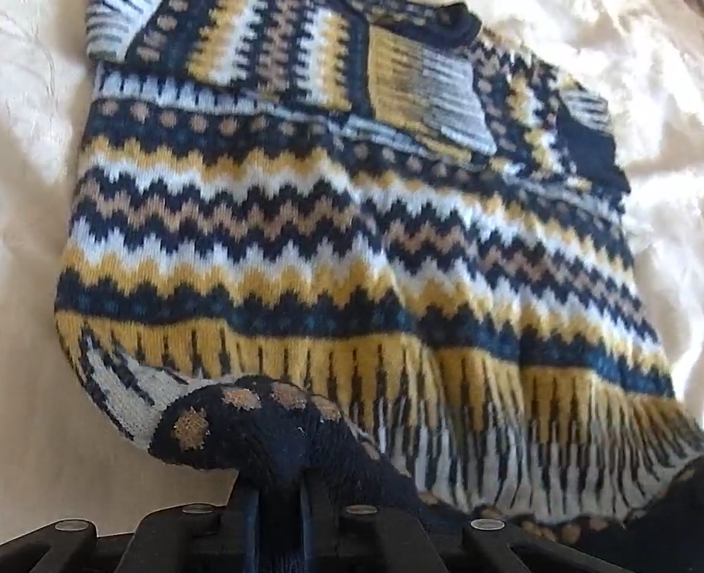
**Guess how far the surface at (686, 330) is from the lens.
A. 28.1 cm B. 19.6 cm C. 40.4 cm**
C

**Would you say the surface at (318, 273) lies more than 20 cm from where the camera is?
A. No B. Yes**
B

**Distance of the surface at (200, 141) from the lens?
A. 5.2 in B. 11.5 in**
B

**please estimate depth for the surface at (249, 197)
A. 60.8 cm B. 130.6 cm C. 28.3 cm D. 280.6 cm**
C

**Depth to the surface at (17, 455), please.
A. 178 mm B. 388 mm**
A

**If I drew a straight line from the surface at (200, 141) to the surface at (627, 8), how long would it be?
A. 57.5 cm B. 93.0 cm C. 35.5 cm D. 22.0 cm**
B

